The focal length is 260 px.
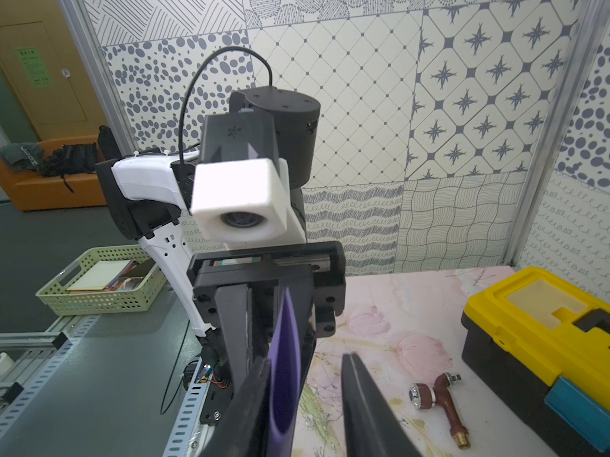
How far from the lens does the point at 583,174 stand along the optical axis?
1.841ft

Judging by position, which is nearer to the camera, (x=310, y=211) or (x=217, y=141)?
(x=217, y=141)

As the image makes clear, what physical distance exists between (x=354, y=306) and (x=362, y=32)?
0.592 m

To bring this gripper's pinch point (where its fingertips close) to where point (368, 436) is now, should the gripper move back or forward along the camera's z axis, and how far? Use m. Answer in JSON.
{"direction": "back", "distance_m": 0.031}

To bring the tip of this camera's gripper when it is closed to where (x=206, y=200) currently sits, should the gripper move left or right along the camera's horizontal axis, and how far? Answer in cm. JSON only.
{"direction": "left", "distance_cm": 3.8}

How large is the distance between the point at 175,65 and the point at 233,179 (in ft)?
2.031

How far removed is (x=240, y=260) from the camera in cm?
16.6

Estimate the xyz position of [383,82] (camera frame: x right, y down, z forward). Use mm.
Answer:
(175, -305, 565)

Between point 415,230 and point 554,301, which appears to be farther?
point 415,230

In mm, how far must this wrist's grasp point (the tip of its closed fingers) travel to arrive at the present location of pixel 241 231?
59

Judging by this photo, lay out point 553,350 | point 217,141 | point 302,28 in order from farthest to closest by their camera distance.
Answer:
point 302,28, point 553,350, point 217,141

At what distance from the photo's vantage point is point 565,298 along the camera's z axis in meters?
0.427

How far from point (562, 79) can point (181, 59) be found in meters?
0.837

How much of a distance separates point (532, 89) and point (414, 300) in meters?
0.534

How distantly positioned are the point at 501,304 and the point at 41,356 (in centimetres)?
101.1

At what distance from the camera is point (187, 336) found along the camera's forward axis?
25.55 inches

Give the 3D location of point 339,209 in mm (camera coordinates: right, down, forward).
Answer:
(96, -52, 719)

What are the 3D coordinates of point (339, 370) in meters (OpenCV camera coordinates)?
(0.074, 0.281, 0.551)

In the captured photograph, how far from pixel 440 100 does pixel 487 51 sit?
4.63 inches

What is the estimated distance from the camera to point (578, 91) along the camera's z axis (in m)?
0.551

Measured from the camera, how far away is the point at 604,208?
524 mm

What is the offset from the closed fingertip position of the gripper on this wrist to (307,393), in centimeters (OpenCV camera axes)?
(0.5, 25.8, 42.0)

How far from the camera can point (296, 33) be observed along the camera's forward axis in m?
0.522

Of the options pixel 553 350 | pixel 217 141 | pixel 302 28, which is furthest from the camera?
pixel 302 28

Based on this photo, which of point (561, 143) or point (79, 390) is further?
point (561, 143)

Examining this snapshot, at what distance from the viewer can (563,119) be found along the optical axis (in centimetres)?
58.2

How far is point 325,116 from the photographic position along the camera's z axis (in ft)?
1.965
